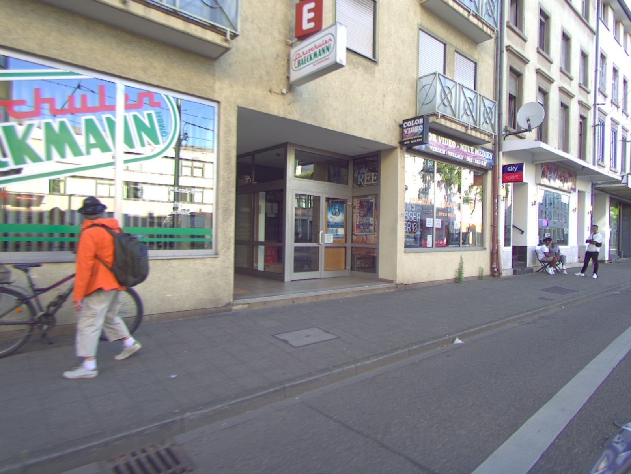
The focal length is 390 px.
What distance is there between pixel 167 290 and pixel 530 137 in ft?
43.5

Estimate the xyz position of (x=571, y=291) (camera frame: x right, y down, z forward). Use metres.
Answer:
(6.72, 1.37, 10.19)

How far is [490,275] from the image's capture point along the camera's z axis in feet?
38.4

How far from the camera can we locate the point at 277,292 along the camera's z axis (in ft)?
22.8

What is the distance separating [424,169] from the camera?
10339 millimetres

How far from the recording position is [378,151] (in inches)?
371

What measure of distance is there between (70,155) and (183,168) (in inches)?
63.4

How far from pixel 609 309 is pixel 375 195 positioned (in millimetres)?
5431

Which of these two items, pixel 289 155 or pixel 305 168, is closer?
pixel 289 155

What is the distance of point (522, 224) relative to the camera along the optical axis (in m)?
14.0

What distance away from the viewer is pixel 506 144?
1250cm

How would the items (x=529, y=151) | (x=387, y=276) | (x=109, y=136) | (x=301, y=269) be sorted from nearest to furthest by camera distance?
(x=109, y=136)
(x=387, y=276)
(x=301, y=269)
(x=529, y=151)

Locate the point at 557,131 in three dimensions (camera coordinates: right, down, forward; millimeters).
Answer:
(9690, -4053, 15464)

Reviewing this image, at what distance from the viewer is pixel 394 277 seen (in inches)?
355

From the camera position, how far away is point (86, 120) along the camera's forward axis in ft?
16.4

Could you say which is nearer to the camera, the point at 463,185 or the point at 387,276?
the point at 387,276

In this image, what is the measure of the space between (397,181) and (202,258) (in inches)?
196

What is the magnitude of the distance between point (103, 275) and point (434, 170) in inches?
413

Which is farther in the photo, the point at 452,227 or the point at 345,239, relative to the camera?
the point at 452,227

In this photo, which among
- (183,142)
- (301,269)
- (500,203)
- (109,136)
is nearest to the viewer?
(109,136)

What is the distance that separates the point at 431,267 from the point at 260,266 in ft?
14.1

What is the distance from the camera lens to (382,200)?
9.33m

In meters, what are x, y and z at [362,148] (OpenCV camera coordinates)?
(1.14, -2.07, 9.50)
